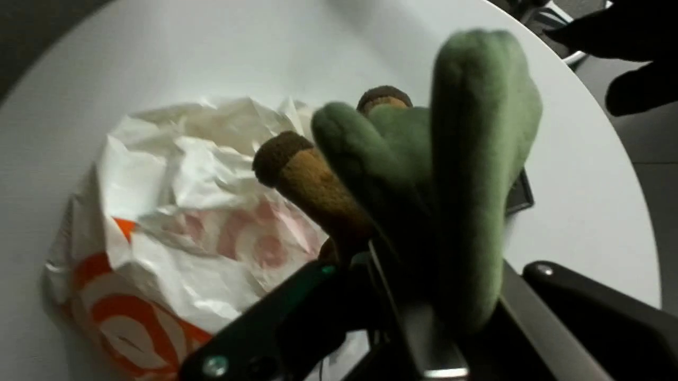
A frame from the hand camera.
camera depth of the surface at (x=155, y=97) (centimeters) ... 46
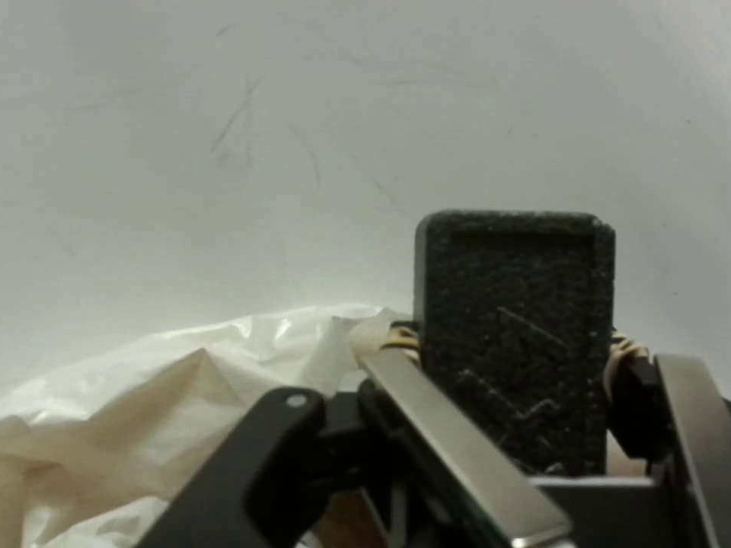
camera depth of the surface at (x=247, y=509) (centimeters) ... 8
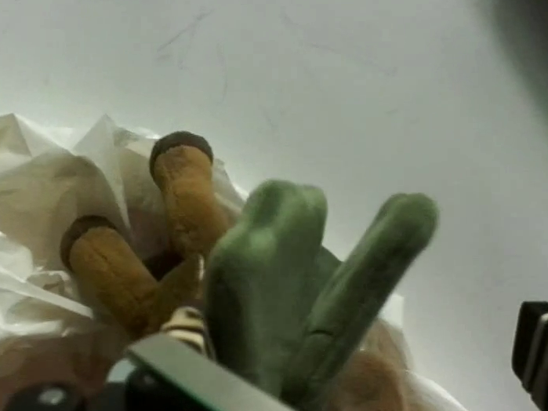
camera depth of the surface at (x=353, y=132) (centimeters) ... 33
